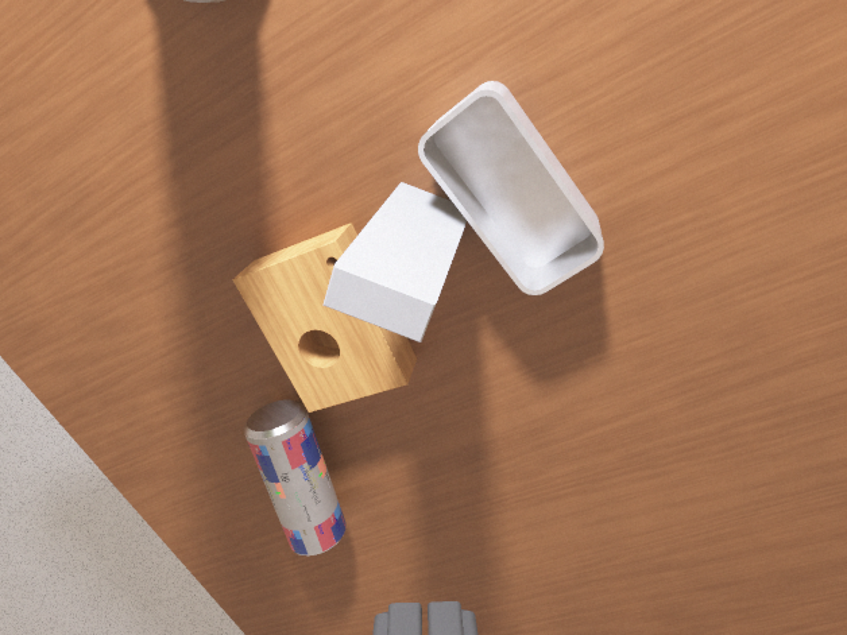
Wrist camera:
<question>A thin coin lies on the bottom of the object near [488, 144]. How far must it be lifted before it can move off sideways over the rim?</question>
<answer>4 cm</answer>
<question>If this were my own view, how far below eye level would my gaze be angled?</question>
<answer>62 deg</answer>
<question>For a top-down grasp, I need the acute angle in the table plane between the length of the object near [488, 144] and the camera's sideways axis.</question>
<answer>51 deg</answer>
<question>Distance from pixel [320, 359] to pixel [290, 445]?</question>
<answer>8 cm</answer>
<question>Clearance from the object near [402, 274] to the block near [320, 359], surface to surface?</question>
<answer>3 cm</answer>
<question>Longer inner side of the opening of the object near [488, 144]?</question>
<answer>12 cm</answer>
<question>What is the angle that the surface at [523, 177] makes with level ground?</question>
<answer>0 deg</answer>
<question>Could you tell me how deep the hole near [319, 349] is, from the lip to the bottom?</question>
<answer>3 cm</answer>
